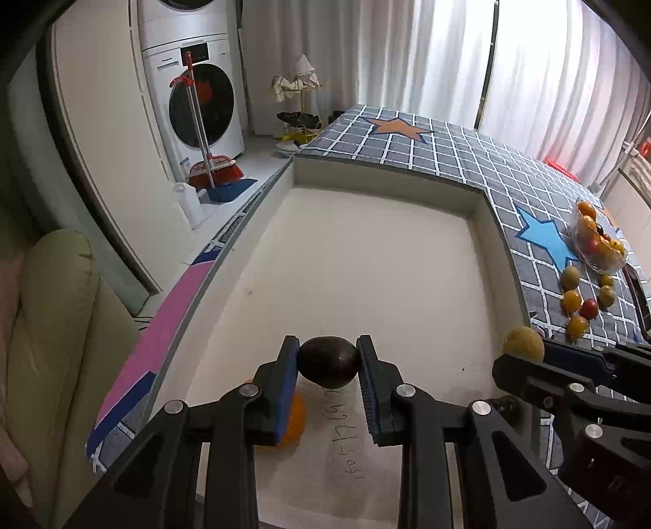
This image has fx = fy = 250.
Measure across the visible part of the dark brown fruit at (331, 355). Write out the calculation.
True size ≈ 2.4 cm
Endpoints: (316, 384), (341, 337)
Size in pixels = √((341 − 316)² + (384 − 337)²) = 53 px
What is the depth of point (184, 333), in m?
0.124
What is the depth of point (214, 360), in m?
0.142
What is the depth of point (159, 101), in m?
0.717
